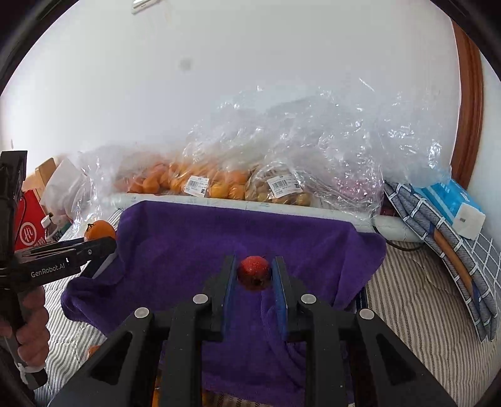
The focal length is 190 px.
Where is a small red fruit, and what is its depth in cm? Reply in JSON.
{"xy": [253, 271], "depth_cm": 11.0}
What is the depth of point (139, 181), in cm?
35.1
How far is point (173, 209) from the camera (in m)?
0.277
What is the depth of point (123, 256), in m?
0.219
